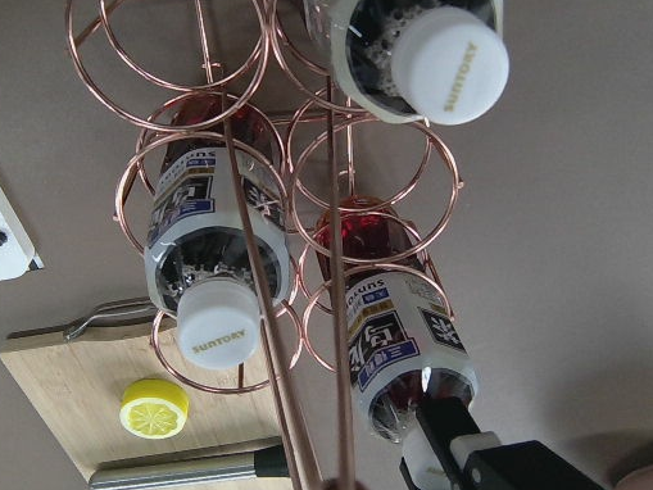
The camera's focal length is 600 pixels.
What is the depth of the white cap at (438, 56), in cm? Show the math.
True span ≈ 3.5 cm
Edge pixels: (406, 27), (492, 104)
Span in the image = √((492 − 406)² + (104 − 27)²) = 115 px
Distance = focal length × true span / span in the image = 600 × 3.5 / 115 = 18.3 cm
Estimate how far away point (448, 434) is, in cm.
27.1
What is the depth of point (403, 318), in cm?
32.1
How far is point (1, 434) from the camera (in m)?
0.60
